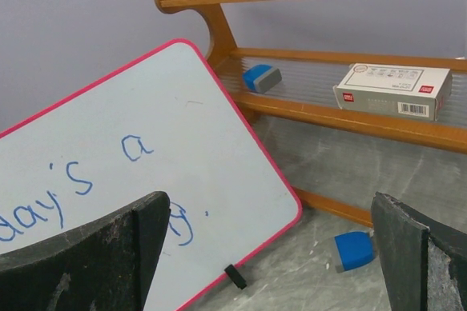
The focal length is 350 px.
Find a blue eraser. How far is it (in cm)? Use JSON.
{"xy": [353, 247], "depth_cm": 44.1}
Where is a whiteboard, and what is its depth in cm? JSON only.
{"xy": [148, 132], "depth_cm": 44.5}
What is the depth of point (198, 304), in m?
0.47
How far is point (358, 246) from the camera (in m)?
0.44
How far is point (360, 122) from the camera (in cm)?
39.9
